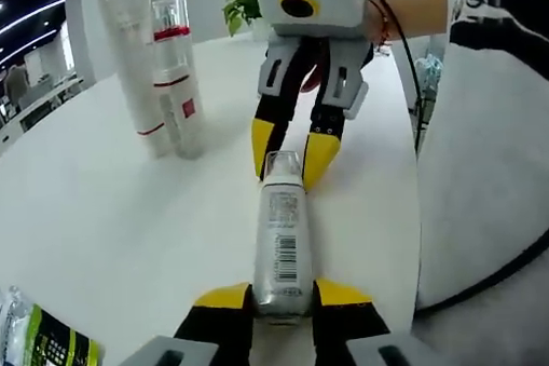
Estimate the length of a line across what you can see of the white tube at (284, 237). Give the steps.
True size: about 2.9 cm
Edge pixels: (257, 235), (308, 239)
Size in the image = sqrt((308 - 257)^2 + (239 - 235)^2) = 51 px
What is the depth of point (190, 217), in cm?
16.5
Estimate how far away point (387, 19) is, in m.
0.17
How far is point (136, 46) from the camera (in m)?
0.15
